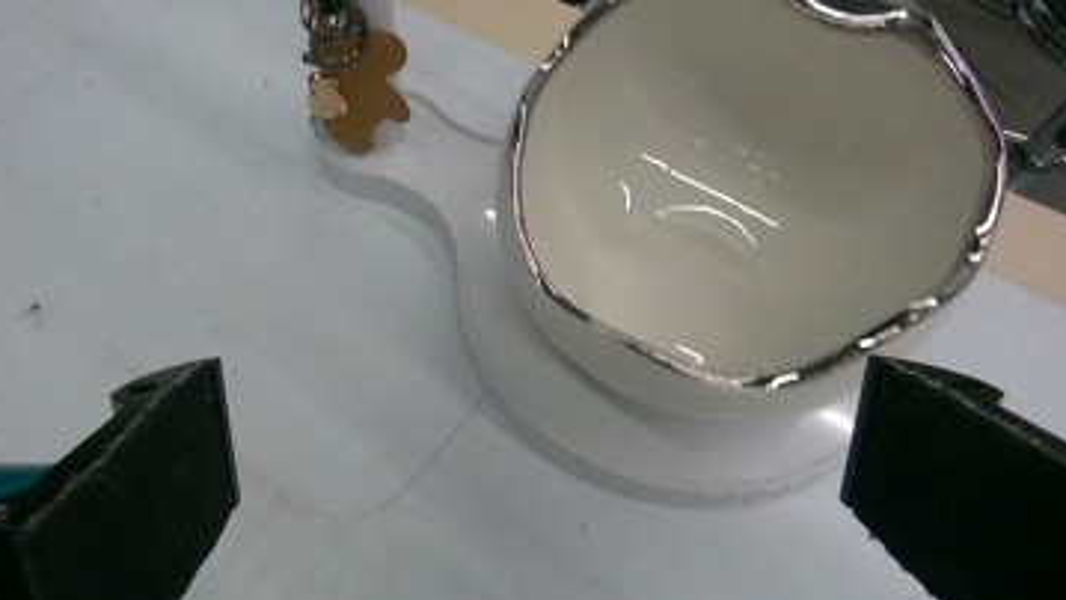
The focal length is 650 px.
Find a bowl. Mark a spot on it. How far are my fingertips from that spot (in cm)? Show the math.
Where the fingertips would meet: at (519, 393), depth: about 11.2 cm
Bowl: at (755, 161), depth: about 22.3 cm
Ahead = object depth - fingertip depth = 22.3 - 11.2 = 11.1 cm
Right of the fingertips: about 9.1 cm
Down from the fingertips: about -7.4 cm
Straight-line distance = sqrt(ahead^2 + right^2 + down^2) = sqrt(11.1^2 + 9.1^2 + (-7.4)^2) = 16.1 cm
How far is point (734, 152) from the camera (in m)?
0.22
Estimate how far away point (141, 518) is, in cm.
7.0
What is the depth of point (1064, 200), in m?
0.98
